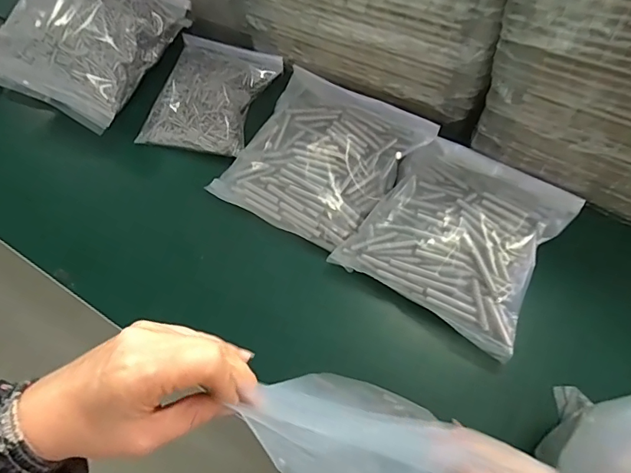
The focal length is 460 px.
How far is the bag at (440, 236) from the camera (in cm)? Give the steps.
Edge pixels: (331, 252), (511, 357)
Physical span ~ 20.9 cm
Apparent span = sqrt((511 - 331)**2 + (357 - 252)**2) = 208 px
Distance = focal length * physical span / apparent span = 460 * 20.9 / 208 = 46.2 cm
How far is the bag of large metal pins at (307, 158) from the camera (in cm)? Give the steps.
Edge pixels: (206, 190), (437, 126)
Physical span ~ 26.7 cm
Apparent span = sqrt((437 - 206)**2 + (190 - 126)**2) = 240 px
Distance = focal length * physical span / apparent span = 460 * 26.7 / 240 = 51.2 cm
